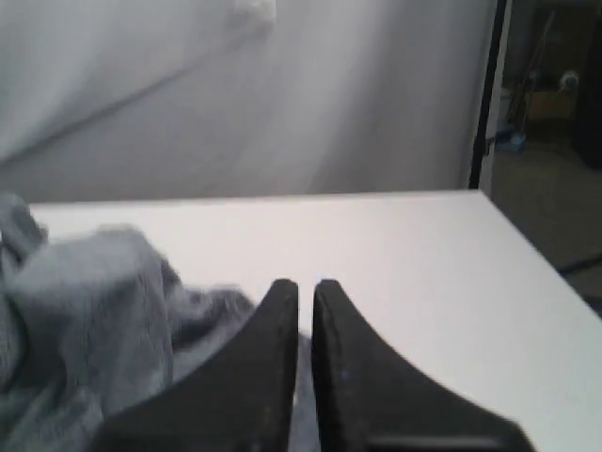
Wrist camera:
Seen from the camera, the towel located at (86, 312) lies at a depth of 36 cm.
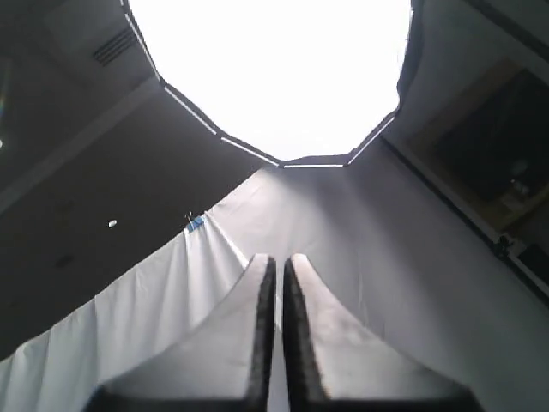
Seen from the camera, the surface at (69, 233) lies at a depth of 278 cm.
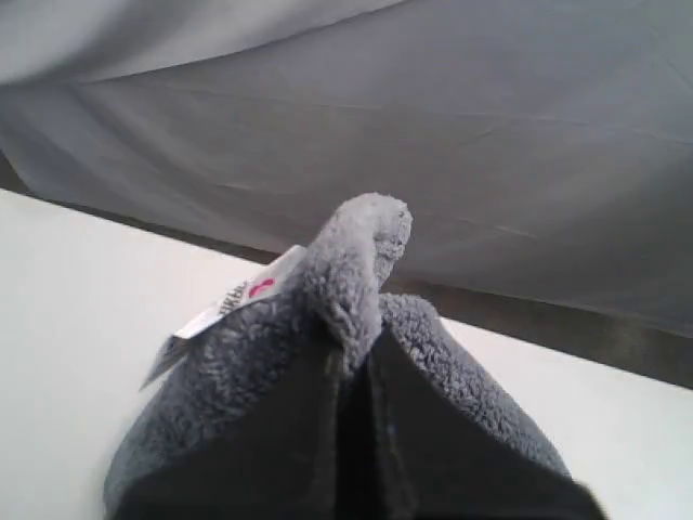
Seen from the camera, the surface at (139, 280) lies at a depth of 56 cm.
